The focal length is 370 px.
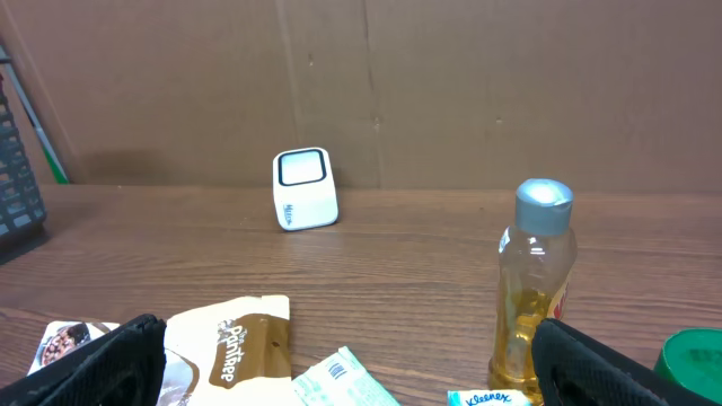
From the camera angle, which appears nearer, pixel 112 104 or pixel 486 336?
pixel 486 336

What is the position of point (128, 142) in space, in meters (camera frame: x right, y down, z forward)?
(-0.505, -0.128, 0.797)

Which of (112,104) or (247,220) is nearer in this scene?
(247,220)

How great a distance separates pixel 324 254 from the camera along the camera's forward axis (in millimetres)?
480

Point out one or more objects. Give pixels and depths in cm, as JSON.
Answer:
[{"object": "scanner", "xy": [306, 187], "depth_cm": 53.3}, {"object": "cardboard wall", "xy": [451, 79], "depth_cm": 54.3}]

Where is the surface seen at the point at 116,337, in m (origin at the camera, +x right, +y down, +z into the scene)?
(-0.051, 0.029, 0.077)

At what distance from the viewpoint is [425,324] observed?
1.140 ft

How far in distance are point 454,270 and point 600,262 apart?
15.9 centimetres

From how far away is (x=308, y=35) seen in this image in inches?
22.76

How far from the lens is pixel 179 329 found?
32.2 cm

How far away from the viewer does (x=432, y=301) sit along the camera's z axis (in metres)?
0.376

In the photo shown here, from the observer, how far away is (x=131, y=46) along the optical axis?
686mm

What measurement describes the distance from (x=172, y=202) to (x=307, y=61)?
37.5 centimetres

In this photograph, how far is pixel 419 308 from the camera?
36.8cm

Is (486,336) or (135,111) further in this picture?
(135,111)

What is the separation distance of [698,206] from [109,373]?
647 millimetres

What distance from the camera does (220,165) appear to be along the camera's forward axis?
0.748 m

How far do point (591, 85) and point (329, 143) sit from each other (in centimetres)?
40.4
